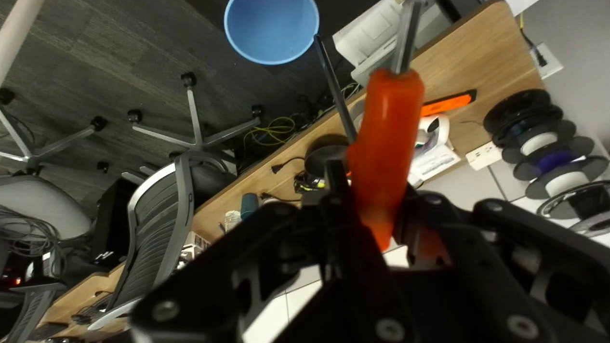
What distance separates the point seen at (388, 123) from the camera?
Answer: 0.12 meters
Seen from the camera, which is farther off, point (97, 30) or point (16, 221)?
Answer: point (16, 221)
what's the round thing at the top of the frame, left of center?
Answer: It's a blue bin sitting on the dark floor.
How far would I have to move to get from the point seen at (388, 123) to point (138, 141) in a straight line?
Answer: 2.17 meters
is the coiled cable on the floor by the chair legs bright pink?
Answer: No, the coiled cable by the chair legs is yellow.
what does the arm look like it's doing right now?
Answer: Holding an orange-handled tool above a desk.
